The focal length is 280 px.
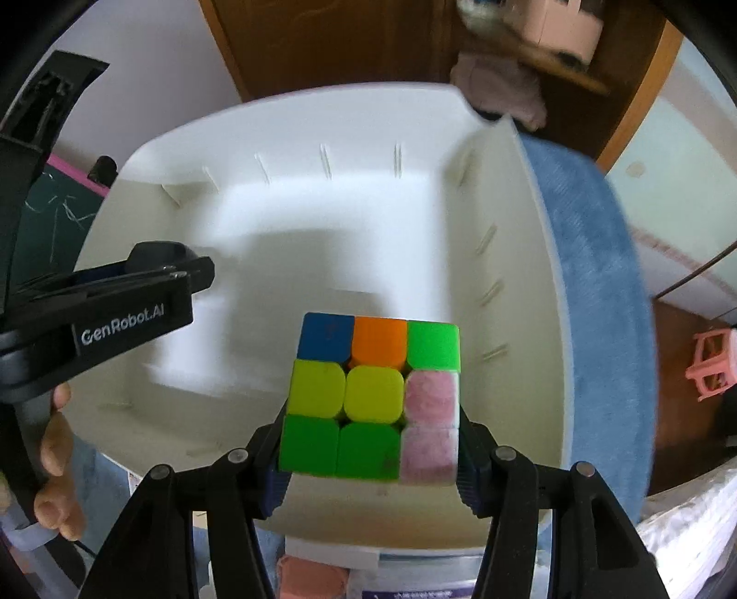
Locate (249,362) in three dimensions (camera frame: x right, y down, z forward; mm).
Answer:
(-83, 25, 177)

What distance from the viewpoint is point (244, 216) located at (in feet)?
0.695

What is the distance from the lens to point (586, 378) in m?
0.157

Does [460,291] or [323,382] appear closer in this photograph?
[323,382]

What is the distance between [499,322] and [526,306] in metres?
0.030

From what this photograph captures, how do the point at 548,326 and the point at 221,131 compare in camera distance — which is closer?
the point at 548,326

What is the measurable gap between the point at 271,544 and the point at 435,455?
0.155m

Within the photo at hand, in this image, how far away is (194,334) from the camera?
186 mm

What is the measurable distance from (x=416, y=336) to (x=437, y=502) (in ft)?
0.280

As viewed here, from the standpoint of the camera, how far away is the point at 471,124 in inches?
5.96

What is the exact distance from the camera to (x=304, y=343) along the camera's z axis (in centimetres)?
8.8

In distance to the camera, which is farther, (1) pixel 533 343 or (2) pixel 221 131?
(2) pixel 221 131

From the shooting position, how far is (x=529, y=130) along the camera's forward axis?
57.9 centimetres

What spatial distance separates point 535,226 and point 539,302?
34 millimetres

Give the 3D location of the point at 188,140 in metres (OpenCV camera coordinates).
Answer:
(-0.152, -0.152, 0.160)

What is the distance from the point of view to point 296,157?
0.195 meters

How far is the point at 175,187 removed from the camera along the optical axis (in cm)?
20.7

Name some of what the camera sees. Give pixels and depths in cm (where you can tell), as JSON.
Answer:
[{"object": "blue fuzzy cloth", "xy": [599, 299], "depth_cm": 17.1}, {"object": "puzzle cube", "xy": [373, 398], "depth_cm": 8.1}, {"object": "adapter", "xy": [161, 253]}]
